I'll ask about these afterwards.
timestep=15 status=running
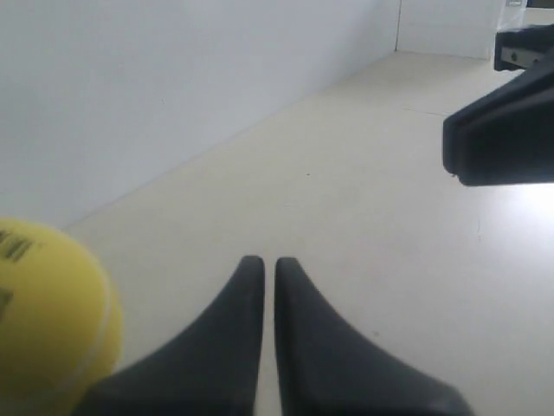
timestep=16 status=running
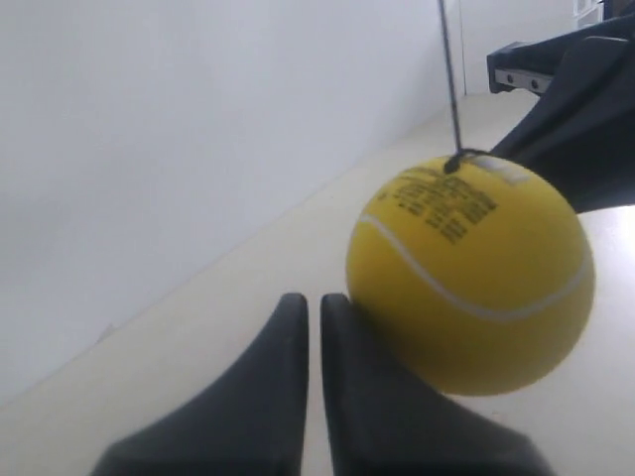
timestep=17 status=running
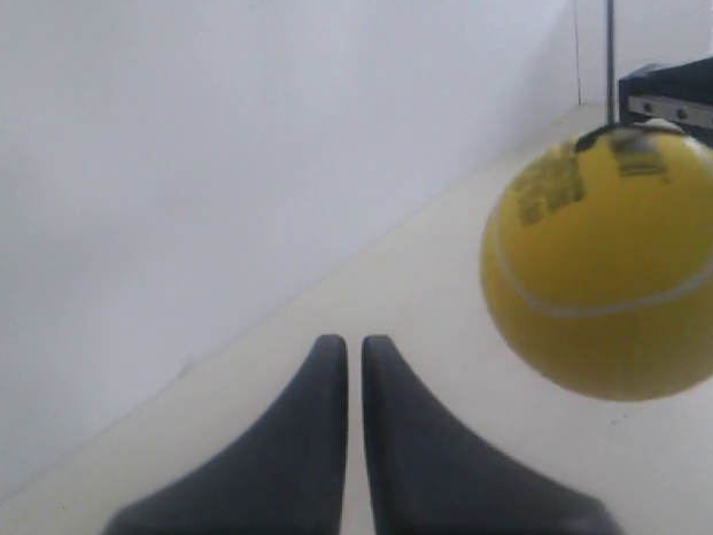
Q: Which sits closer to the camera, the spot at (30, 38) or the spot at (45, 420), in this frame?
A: the spot at (30, 38)
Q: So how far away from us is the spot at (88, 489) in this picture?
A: approx. 44.1 centimetres
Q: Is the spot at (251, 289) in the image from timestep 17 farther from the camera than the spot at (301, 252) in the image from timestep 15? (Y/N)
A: Y
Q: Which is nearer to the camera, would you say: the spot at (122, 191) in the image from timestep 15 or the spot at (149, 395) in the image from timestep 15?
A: the spot at (149, 395) in the image from timestep 15
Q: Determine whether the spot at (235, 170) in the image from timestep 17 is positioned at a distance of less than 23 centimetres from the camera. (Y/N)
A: N
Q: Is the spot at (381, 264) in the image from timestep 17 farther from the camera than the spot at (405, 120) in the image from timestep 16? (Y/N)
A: N
